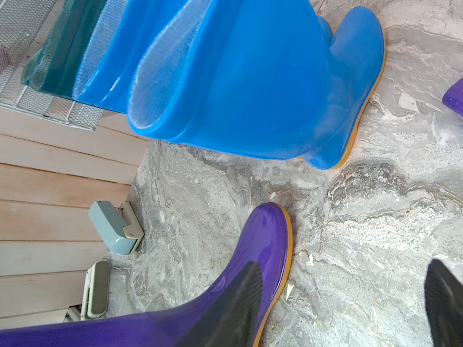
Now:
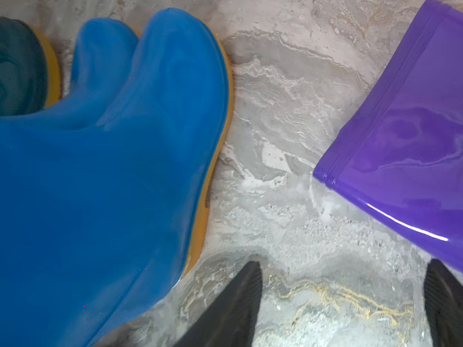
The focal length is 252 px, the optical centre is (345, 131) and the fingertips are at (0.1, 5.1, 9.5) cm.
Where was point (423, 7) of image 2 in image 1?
out of view
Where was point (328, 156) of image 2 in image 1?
[455, 87]
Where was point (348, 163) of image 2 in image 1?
out of view
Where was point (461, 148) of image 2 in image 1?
out of view
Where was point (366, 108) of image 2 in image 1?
out of view
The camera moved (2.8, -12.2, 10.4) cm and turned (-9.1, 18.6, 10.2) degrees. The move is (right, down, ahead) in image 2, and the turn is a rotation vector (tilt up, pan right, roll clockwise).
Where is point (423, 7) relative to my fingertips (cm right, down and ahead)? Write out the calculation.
In image 1: out of view, so can't triangulate
Depth ≈ 18.7 cm
Right of the camera ≈ 5.8 cm
Down from the camera ≈ -8.6 cm
From the fingertips = (right, down, depth) - fingertips = (5.8, -8.6, 18.7) - (0.1, 5.1, 9.5) = (5.7, -13.7, 9.2) cm
Would the fingertips close on that exact spot? no
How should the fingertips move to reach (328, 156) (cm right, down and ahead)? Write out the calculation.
In image 1: (455, 87)
Lens distortion: small
With the camera's turn undone = (455, 87) rotated by (9.1, -18.6, -10.2) degrees = (357, 38)
Parallax in y = 38 - 156 = -118 px
Pixels from centre = 38 - 131 = -93 px
Depth = (focal length · move down - pixels from centre · move ahead) / parallax = (252 · (-12.2) - (-93) · 10.4) / (-118) = (-3074.4 - (-967.2)) / (-118) = -2107.2 / (-118) = 17.9 cm
Right of the camera ≈ -1.2 cm
Down from the camera ≈ 1.6 cm
From the fingertips = (right, down, depth) - fingertips = (-1.2, 1.6, 17.9) - (0.1, 5.1, 9.5) = (-1.3, -3.5, 8.4) cm
Would the fingertips close on that exact spot? no
